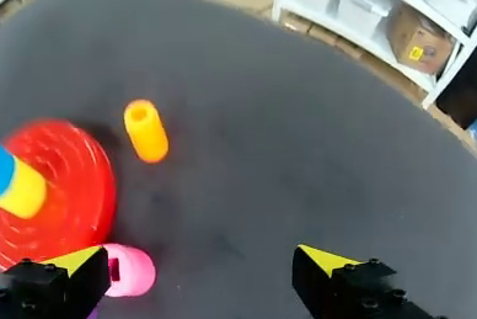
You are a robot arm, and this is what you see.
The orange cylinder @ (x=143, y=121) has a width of 28 mm.
